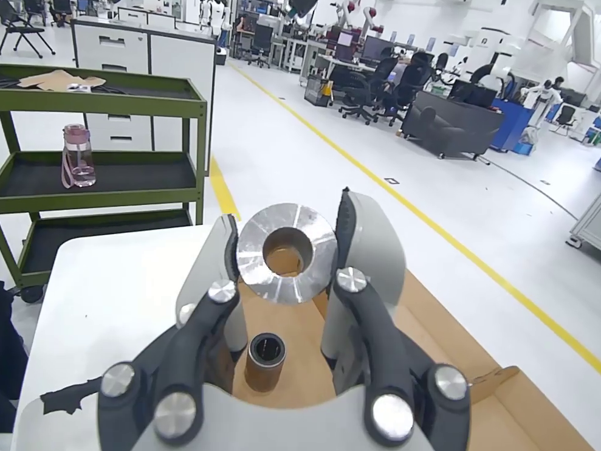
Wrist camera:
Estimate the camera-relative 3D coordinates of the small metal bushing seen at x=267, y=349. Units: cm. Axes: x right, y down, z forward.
(-4.5, 18.4, 40.3)
